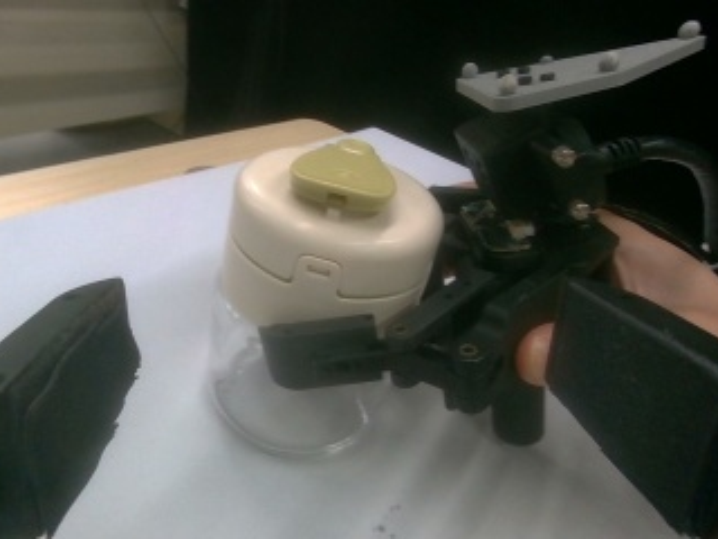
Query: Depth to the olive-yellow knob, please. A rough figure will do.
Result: Maybe 16cm.
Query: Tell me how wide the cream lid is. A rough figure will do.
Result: Just about 7cm.
